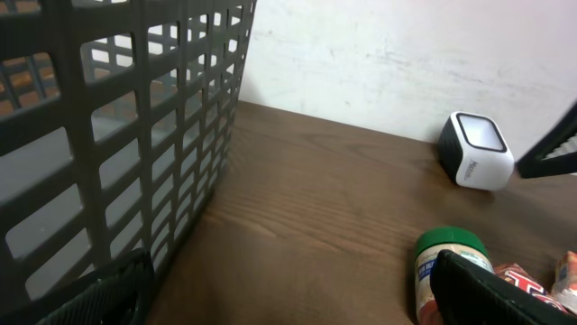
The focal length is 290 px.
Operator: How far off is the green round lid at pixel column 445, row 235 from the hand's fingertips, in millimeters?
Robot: 239
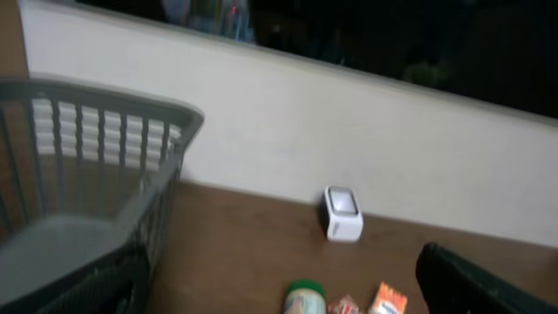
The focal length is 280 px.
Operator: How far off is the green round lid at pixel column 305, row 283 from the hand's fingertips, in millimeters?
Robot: 408
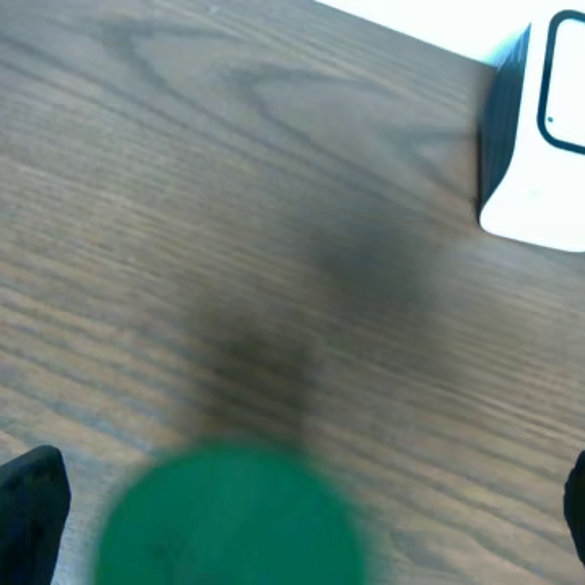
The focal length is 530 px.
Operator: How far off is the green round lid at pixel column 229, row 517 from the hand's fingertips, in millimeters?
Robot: 165
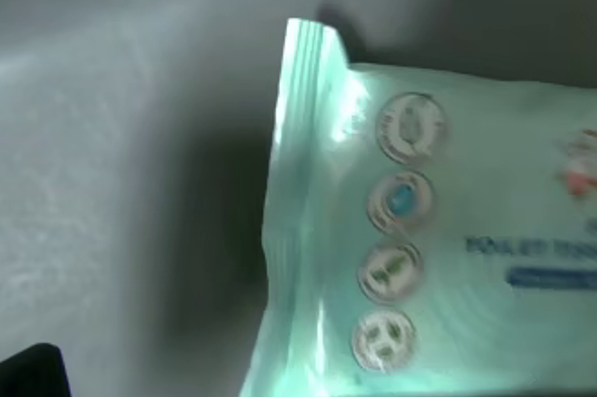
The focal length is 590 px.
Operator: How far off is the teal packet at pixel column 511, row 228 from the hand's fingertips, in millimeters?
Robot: 60
